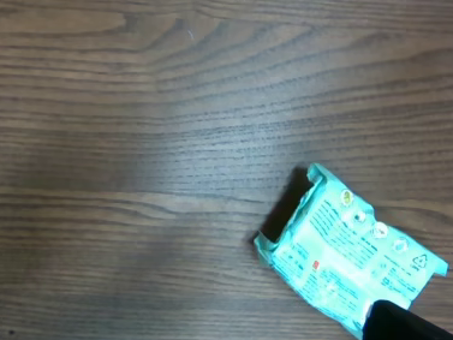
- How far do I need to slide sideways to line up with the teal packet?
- The sideways correction needed to align the end effector with the teal packet is 11.1 cm right.
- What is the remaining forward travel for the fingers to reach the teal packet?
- Looking down the gripper's axis, the fingertips are behind the teal packet by 13.1 cm.
